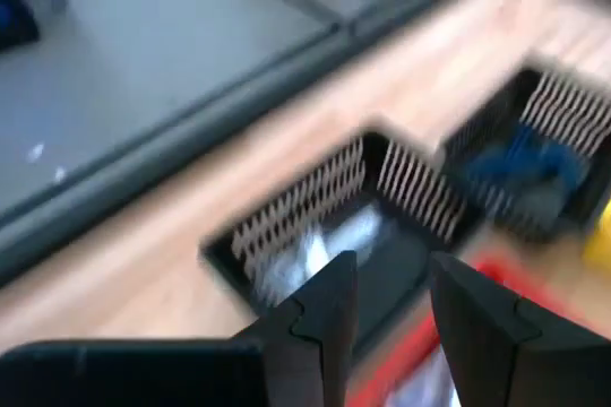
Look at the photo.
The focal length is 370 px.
Which side of the photo is the black basket @ (576, 119) on, left or right?
right
If this photo were placed immediately to the right of another photo, would the black basket @ (576, 119) be closer to the join than to this photo's outer edge?
no
